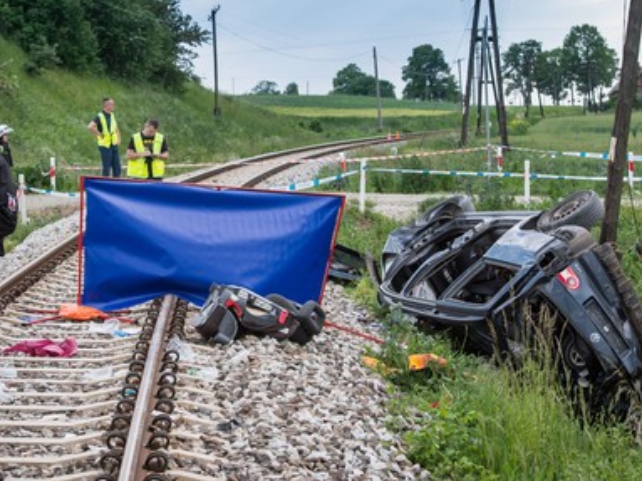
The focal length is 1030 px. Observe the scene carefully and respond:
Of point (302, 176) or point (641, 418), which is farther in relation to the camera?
point (302, 176)

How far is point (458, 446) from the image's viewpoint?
6195mm

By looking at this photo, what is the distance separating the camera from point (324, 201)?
10525 millimetres

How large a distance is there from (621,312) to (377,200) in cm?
1504

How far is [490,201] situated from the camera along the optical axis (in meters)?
19.0

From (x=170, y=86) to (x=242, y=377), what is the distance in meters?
67.0

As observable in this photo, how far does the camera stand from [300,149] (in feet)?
157

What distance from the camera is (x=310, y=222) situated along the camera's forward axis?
34.2 ft

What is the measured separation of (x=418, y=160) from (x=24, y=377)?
72.5 ft

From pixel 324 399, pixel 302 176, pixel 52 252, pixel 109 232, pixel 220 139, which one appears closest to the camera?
pixel 324 399

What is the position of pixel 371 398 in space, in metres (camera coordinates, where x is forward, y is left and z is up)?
(7.37, -0.35, -1.11)

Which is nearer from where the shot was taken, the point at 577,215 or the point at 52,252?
the point at 577,215

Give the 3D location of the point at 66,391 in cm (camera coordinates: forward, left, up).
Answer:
(713, 178, -106)

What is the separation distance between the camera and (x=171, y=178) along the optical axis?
27739 millimetres

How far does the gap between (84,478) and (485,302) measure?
4850mm

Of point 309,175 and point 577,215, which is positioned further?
point 309,175

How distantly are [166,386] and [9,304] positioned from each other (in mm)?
4011

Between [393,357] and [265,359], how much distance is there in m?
1.06

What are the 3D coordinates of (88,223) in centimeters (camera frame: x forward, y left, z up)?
(1013, 232, 17)

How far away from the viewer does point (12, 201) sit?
211 inches

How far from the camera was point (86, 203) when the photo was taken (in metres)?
10.2

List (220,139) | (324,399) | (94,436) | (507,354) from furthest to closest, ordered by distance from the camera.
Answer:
(220,139) → (507,354) → (324,399) → (94,436)

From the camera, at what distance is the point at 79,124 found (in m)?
47.4
